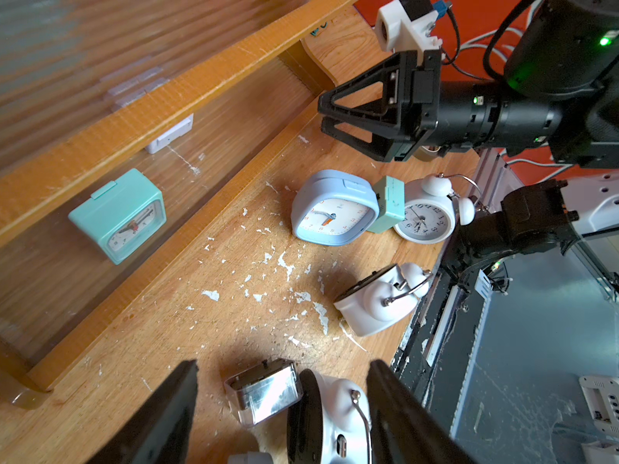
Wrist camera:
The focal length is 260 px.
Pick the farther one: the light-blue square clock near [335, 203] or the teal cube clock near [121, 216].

The light-blue square clock.

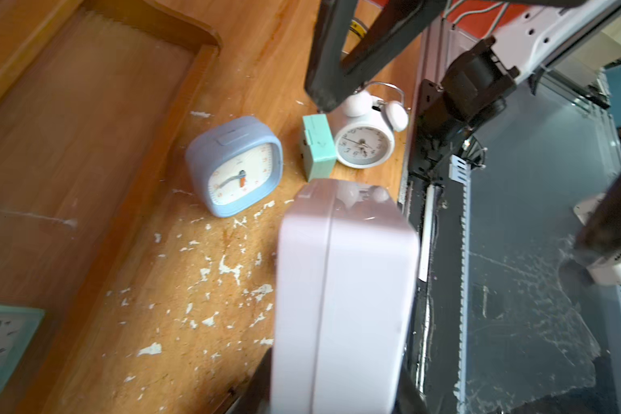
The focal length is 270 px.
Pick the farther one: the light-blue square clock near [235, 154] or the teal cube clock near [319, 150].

The teal cube clock.

